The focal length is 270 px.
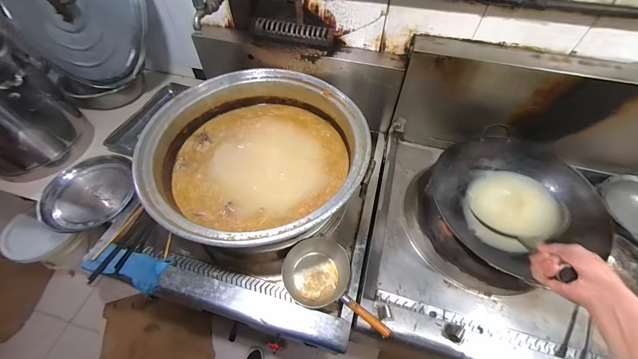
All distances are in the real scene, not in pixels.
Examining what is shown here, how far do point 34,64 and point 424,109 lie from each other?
132.9cm

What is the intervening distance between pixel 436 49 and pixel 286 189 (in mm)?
673

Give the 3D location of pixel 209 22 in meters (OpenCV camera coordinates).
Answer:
(-0.442, -0.631, 1.088)

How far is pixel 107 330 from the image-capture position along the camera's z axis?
53.55 inches

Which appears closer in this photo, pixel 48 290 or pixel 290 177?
pixel 290 177

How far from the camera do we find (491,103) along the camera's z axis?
920 mm

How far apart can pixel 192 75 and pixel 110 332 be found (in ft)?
4.47

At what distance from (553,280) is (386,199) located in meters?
0.58

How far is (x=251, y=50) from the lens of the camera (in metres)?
1.03

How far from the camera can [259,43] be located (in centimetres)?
100.5

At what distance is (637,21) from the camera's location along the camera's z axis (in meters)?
0.76

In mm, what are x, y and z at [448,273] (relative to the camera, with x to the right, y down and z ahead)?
(422, 305, 883)

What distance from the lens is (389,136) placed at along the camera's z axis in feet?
3.89

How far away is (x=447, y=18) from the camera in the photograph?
2.909ft

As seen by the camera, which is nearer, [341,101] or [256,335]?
[341,101]

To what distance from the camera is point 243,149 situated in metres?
1.01

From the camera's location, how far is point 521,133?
91.6cm

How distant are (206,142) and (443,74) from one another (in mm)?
876

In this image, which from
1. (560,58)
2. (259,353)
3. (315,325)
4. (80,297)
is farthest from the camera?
(80,297)

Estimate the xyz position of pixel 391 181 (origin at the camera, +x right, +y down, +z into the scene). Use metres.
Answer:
(0.291, 0.007, 1.083)

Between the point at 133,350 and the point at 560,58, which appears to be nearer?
the point at 560,58

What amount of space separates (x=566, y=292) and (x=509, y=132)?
65.1cm

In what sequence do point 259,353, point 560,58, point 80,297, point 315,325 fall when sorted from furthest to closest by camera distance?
1. point 80,297
2. point 259,353
3. point 560,58
4. point 315,325
